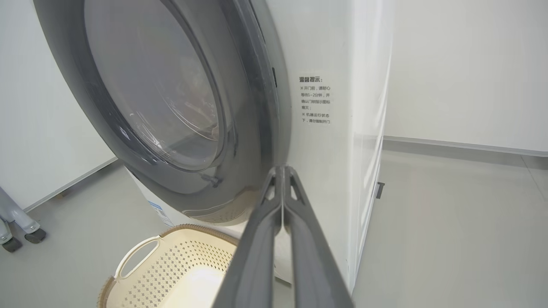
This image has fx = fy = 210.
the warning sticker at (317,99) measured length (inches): 2
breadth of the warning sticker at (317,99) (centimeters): 3
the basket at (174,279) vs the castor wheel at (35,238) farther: castor wheel
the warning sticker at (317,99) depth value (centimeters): 21
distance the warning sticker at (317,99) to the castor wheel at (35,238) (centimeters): 121
